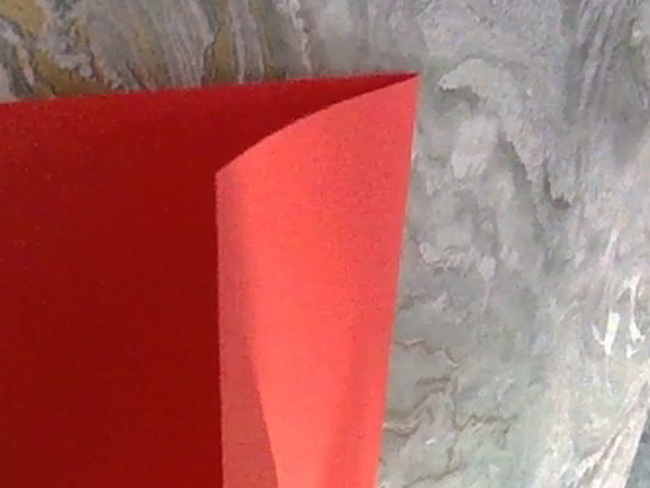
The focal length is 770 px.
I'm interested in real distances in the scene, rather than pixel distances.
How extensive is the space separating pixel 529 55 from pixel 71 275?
14.6cm

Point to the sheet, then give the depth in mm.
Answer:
[73, 345], 83 mm

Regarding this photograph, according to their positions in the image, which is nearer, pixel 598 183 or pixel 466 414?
pixel 466 414

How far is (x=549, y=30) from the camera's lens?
0.662 ft

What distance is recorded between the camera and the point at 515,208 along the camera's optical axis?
0.713ft

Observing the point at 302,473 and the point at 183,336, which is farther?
the point at 302,473

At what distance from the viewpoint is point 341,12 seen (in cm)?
12.3

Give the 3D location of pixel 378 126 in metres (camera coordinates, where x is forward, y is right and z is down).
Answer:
(0.128, 0.009, -0.019)

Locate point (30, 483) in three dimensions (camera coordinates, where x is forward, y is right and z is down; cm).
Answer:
(8.5, -3.4, 2.8)

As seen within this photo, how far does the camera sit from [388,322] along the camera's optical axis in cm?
16.1

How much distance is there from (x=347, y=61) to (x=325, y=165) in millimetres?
26

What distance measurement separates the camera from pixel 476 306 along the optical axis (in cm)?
21.2

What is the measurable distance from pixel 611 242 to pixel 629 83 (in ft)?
0.234

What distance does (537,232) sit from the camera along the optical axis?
0.241 m

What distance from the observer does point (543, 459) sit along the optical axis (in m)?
0.335

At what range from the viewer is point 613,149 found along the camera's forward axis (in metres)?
0.289

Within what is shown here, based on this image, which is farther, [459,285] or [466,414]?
[466,414]
